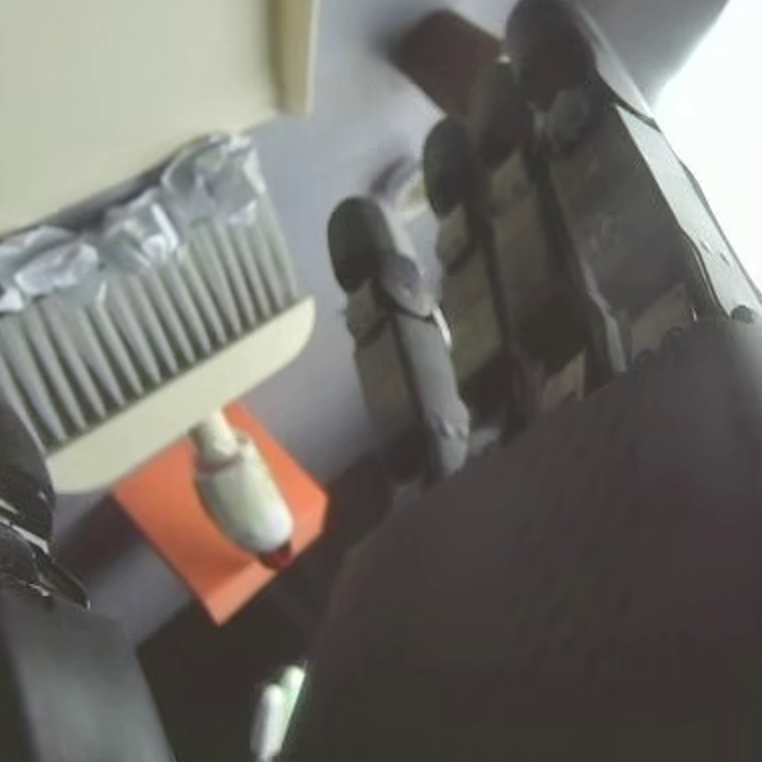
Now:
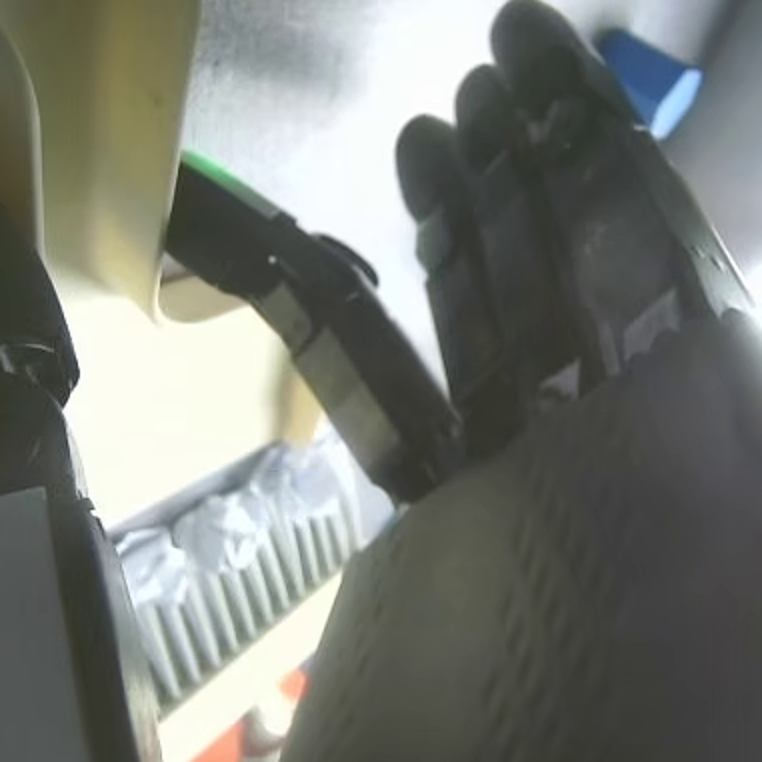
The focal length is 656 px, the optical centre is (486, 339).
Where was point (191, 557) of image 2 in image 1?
[109, 262]
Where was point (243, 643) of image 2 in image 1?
[178, 360]
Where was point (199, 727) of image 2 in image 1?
[143, 433]
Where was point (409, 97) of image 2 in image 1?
out of view
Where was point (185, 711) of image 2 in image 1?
[128, 419]
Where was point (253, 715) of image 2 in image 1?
[200, 431]
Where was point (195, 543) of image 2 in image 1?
[106, 246]
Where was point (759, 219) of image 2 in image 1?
out of view
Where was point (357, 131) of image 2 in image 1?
out of view
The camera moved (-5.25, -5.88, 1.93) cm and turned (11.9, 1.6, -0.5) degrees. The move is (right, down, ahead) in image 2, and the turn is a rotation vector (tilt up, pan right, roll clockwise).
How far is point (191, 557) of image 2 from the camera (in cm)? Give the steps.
Same point in image 1: (109, 262)
Lens distortion: small
Corrected for the turn = (109, 262) rotated by (-11.9, -1.6, 0.5) degrees = (86, 395)
Disparity in y = 395 - 557 = -162 px
Pixels from centre = 395 - 339 = 56 px
Depth = (focal length * move down - pixels from centre * move ahead) / disparity = (656 * (-5.88) - 56 * 1.93) / (-162) = (-3857.28 - 108.08) / (-162) = -3965.36 / (-162) = 24.5 cm
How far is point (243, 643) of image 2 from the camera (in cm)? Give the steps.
Same point in image 1: (178, 360)
Lens distortion: small
Corrected for the turn = (178, 360) rotated by (-11.9, -1.6, 0.5) degrees = (145, 498)
Disparity in y = 498 - 643 = -145 px
Pixels from centre = 498 - 339 = 159 px
Depth = (focal length * move down - pixels from centre * move ahead) / disparity = (656 * (-5.88) - 159 * 1.93) / (-145) = (-3857.28 - 306.87) / (-145) = -4164.15 / (-145) = 28.7 cm
